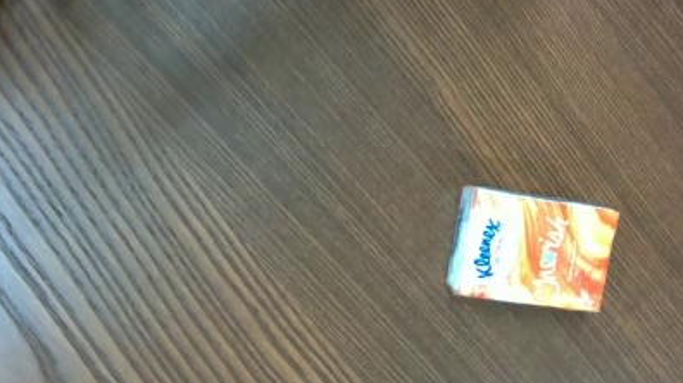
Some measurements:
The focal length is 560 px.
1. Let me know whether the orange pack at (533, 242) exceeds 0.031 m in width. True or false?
true
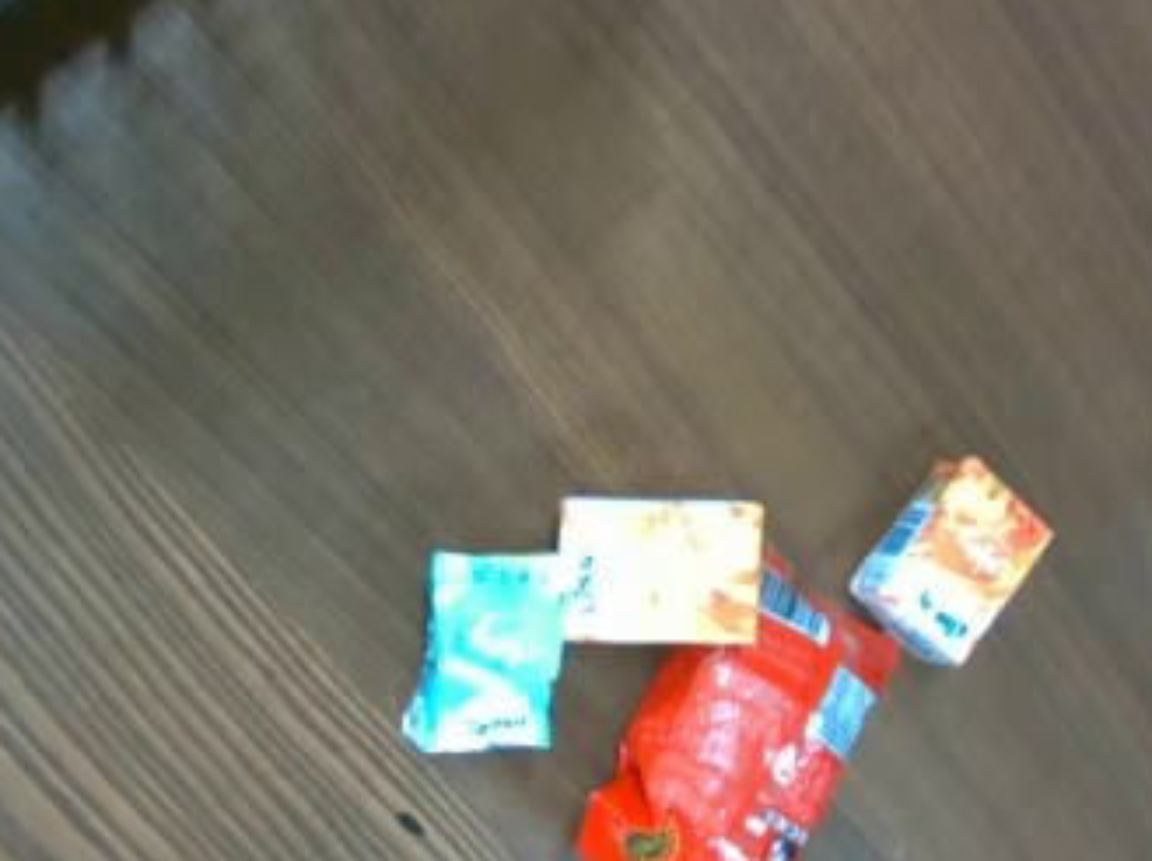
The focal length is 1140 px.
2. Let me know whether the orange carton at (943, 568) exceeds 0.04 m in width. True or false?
true
